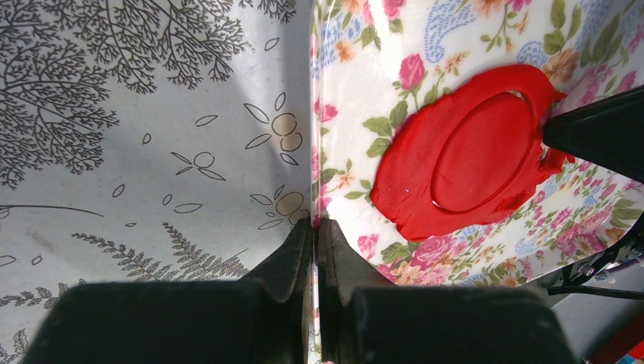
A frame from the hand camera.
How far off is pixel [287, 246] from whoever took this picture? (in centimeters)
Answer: 10.3 cm.
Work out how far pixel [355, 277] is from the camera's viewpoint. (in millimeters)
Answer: 80 mm.
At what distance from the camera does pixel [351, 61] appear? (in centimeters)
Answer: 11.4 cm.
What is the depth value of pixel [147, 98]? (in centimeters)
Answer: 9.8 cm.
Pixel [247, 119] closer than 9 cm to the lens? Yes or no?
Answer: No.
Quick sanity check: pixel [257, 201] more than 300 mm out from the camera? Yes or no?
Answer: No.
